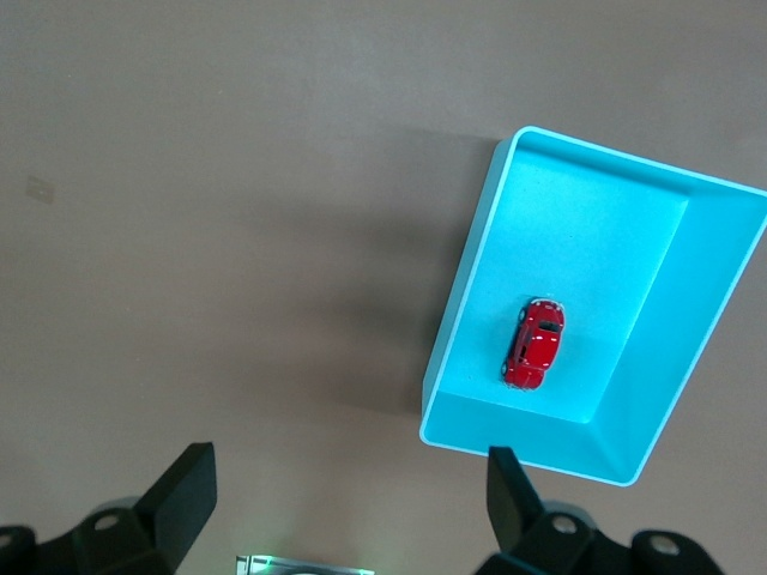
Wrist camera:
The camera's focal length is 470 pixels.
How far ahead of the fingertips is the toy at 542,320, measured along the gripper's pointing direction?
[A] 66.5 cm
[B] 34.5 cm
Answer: [B]
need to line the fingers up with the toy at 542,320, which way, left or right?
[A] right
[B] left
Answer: [A]
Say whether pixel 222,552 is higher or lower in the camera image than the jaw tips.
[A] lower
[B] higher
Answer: [A]
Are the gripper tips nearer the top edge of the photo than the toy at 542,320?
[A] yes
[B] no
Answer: [B]
